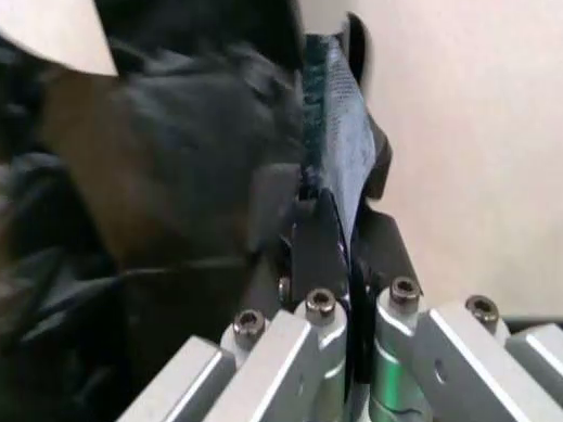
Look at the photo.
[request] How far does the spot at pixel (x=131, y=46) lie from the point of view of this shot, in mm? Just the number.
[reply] 358
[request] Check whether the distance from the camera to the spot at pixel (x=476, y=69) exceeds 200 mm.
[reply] yes
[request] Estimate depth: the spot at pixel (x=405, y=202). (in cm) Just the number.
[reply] 42.6
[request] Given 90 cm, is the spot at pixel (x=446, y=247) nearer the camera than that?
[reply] yes
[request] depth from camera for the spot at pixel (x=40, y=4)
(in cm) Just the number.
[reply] 44.3
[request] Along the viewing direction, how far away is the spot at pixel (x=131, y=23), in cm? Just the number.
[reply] 35.1
